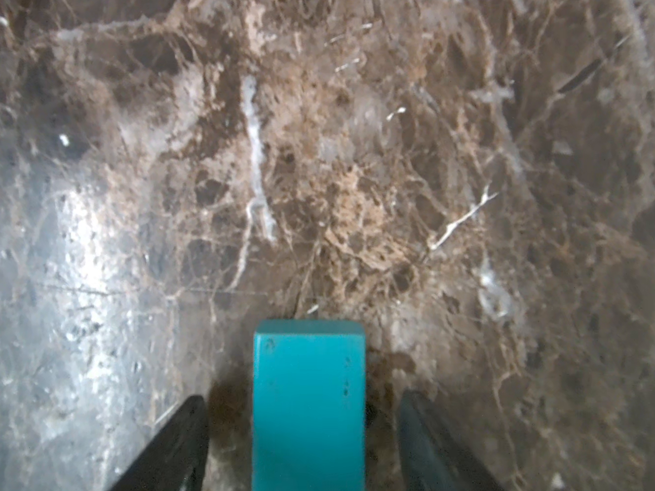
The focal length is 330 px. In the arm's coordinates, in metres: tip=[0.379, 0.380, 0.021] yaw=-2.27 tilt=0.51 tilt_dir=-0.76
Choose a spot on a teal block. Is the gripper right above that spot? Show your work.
Teal block: pixel (307, 420)
Spot straight below the gripper: (307, 411)
Offset right in the picture: about -0.001 m
Offset up in the picture: about 0.002 m
Picture right, in the arm's axes = (cos(yaw), sin(yaw)) = (cos(-2.27), sin(-2.27)) = (-0.644, -0.765)
Picture up, in the arm's axes = (-sin(yaw), cos(yaw)) = (0.765, -0.644)
Move = offset right * picture right + offset up * picture up = -0.001 * (-0.644, -0.765) + 0.002 * (0.765, -0.644) = (0.002, -0.001) m
Goal = tip + move = (0.379, 0.380) + (0.002, -0.001) = (0.381, 0.379) m
Length of the move = sqrt(0.002^2 + (-0.001)^2) = 0.002 m
Lined up (within 0.02 m)? 0.002 < 0.02, so yes
